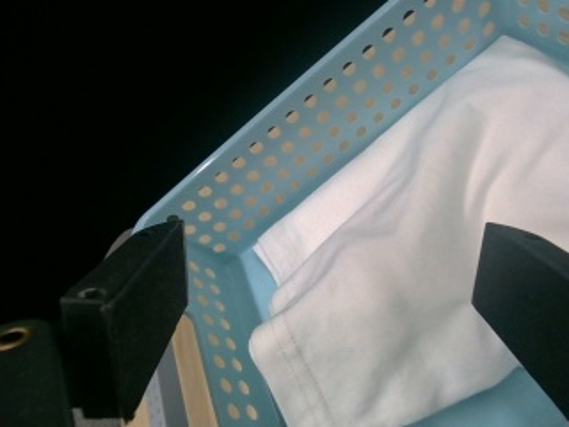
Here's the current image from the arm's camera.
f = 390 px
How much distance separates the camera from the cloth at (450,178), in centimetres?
19.9 cm
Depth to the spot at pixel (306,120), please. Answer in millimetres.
252 mm
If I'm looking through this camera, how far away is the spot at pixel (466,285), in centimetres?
17.9 cm
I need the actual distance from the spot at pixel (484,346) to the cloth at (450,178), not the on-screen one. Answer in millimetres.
83 mm
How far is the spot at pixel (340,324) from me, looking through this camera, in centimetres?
17.8 cm
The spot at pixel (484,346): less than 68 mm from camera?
no
